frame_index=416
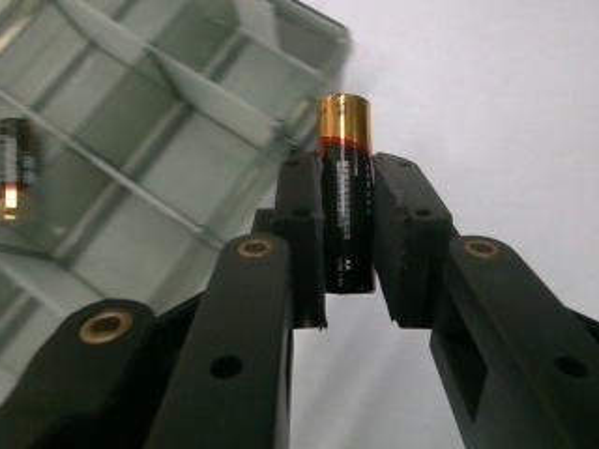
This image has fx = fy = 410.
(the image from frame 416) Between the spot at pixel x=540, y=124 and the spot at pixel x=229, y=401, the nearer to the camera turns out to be the spot at pixel x=229, y=401.
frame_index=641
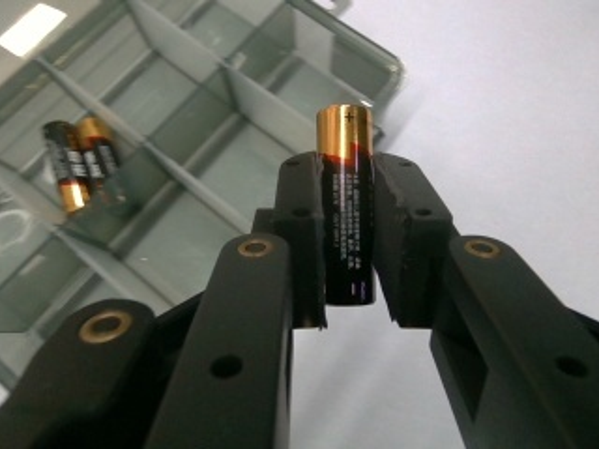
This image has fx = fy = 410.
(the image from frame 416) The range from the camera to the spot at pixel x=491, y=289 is 6.5 centimeters.
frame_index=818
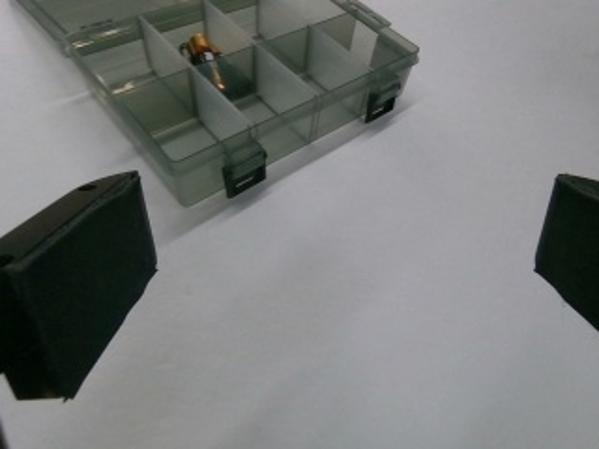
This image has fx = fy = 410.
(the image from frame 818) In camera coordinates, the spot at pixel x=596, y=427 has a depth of 18.6 centimeters.
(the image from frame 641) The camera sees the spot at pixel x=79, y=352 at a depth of 5.7 centimeters.
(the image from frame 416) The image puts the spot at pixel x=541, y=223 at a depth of 17.5 centimeters.
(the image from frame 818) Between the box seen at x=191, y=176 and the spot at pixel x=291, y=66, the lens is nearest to the box seen at x=191, y=176.
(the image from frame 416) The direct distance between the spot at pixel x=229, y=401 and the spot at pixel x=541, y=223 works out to 17.4 centimeters.
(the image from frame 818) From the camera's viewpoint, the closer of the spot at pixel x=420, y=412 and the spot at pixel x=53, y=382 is the spot at pixel x=53, y=382.
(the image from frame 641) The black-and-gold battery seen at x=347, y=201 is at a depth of 10.3 centimeters.
